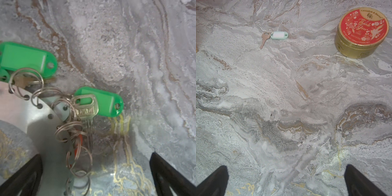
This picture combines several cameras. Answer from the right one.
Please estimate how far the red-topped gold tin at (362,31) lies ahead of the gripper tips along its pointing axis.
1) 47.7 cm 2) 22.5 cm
2) 22.5 cm
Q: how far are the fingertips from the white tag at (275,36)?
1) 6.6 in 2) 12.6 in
2) 12.6 in
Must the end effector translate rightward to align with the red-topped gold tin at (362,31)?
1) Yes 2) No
1) Yes
